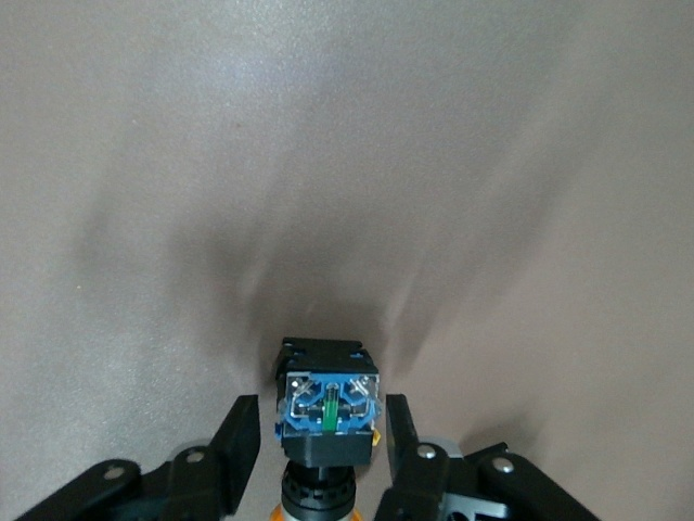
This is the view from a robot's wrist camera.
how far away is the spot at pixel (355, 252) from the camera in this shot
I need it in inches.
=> 6.5 inches
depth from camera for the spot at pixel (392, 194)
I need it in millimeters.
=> 163 millimeters
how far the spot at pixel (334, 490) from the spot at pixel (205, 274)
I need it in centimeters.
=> 9.5 centimeters
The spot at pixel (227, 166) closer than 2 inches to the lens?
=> Nope
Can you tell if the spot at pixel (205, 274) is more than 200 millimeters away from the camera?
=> Nope
